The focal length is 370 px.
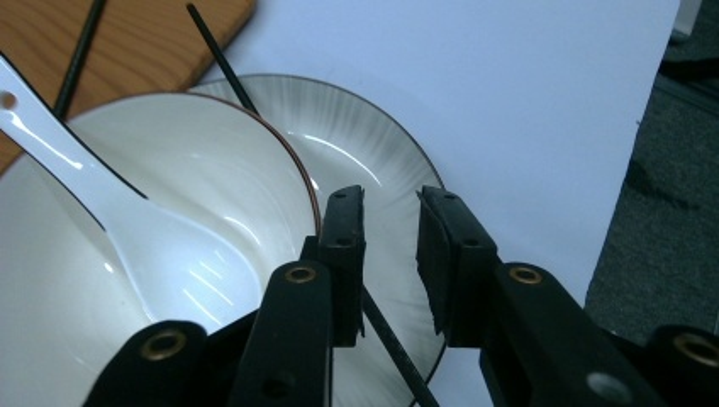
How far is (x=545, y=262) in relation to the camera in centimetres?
18.7

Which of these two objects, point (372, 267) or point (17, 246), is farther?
point (372, 267)

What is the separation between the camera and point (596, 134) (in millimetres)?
212

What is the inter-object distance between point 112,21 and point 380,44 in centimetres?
16.9

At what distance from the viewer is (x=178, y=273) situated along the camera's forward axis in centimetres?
14.6

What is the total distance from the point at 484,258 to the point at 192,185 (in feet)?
0.44

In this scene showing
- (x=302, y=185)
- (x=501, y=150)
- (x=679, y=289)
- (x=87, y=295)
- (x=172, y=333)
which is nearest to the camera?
(x=172, y=333)

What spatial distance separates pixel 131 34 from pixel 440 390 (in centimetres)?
26.7

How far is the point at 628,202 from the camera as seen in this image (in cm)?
89.2

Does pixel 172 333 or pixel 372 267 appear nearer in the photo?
pixel 172 333

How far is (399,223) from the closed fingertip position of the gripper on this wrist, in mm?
63

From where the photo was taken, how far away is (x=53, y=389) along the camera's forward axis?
0.12 m

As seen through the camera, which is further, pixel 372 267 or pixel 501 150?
pixel 501 150

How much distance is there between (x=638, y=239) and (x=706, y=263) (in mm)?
157

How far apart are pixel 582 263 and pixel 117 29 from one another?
302 mm

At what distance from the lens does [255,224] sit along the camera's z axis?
0.17m

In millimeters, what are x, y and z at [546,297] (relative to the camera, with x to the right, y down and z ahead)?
(33, 17, 64)

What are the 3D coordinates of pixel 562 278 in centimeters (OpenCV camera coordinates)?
(10.2, 3.8, 18.4)

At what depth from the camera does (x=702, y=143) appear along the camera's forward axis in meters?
0.95

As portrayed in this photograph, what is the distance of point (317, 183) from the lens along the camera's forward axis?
0.19m

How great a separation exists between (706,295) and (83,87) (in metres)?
1.16

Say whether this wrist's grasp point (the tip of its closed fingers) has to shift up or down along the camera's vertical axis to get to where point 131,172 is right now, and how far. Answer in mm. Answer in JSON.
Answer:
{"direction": "up", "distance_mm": 18}

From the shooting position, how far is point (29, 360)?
118mm

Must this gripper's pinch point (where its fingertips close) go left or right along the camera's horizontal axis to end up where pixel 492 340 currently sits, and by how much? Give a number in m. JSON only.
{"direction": "right", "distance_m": 0.018}

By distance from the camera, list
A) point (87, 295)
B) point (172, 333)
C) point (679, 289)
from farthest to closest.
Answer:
point (679, 289)
point (87, 295)
point (172, 333)

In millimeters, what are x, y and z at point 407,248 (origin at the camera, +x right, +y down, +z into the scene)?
(23, 21, 171)

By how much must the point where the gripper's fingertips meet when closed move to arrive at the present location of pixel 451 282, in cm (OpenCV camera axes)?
(1.1, 1.0, -3.4)
